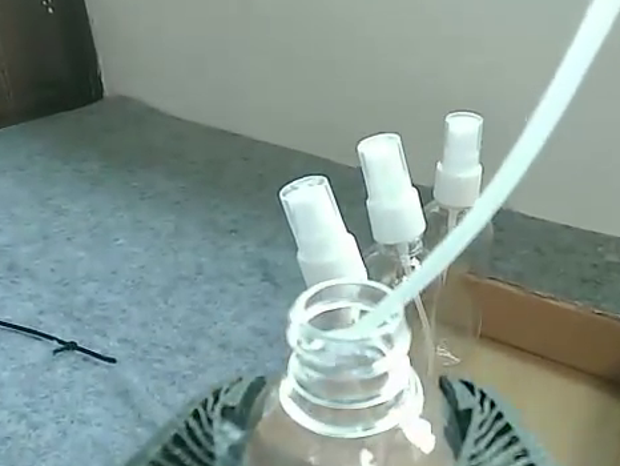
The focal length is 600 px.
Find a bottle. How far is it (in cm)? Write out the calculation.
Position in the image: (346, 444)
Edge pixels: (248, 434), (457, 434)
Apparent size = 457 - 248 = 209 px
Real size ≈ 3.9 cm
Distance from the camera = focal length * real size / apparent size = 600 * 3.9 / 209 = 11.2 cm
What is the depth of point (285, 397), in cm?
11.1
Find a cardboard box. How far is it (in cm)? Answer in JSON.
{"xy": [579, 369], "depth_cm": 34.3}
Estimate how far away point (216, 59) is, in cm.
60.8
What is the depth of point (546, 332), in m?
0.344
